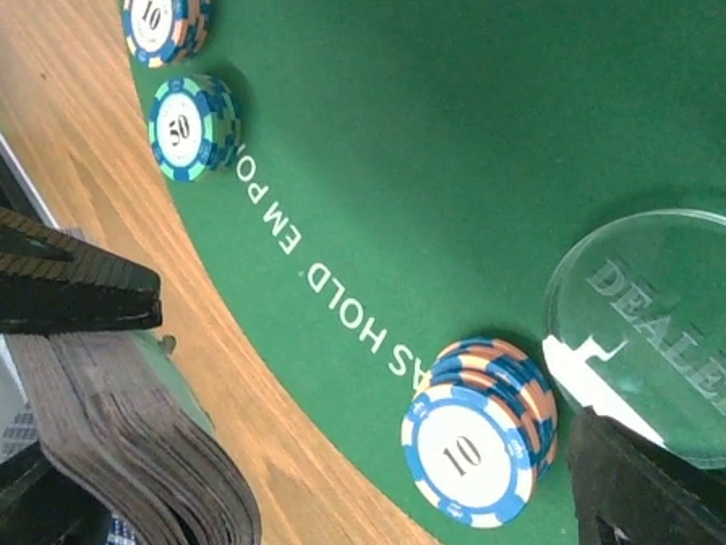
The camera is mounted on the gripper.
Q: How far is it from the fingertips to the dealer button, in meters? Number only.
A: 0.097
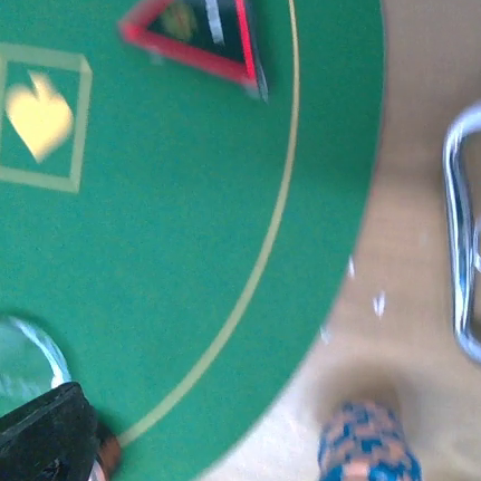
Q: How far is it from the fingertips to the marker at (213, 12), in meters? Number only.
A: 0.156
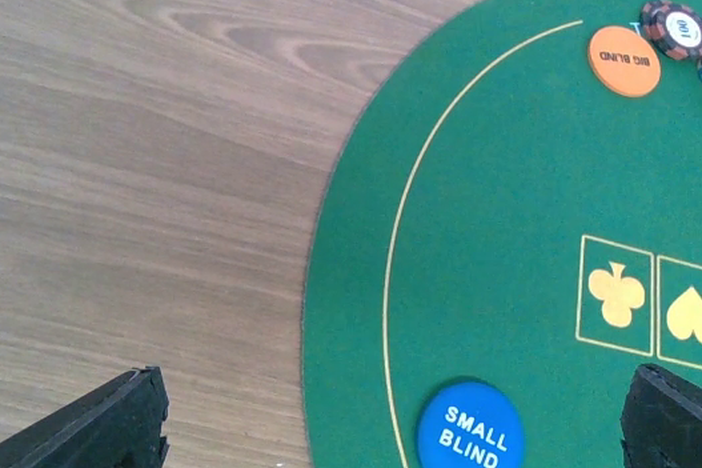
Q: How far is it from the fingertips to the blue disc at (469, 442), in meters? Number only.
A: 0.148
